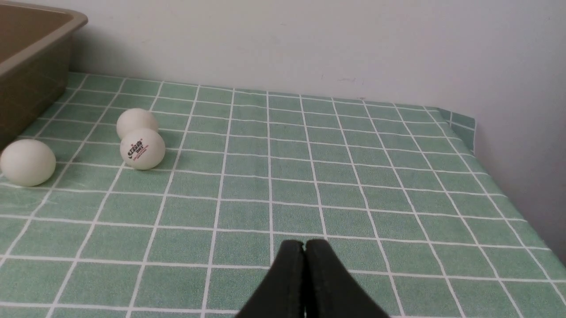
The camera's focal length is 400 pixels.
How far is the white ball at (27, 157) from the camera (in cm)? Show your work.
True size: about 3.9 cm
Edge pixels: (27, 139), (27, 186)
Size in the image = 186 - 139 = 47 px
Distance = focal length * true size / size in the image = 400 * 3.9 / 47 = 33.2 cm
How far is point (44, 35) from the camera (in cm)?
46.8
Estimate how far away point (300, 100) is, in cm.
56.3
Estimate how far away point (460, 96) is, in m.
0.591
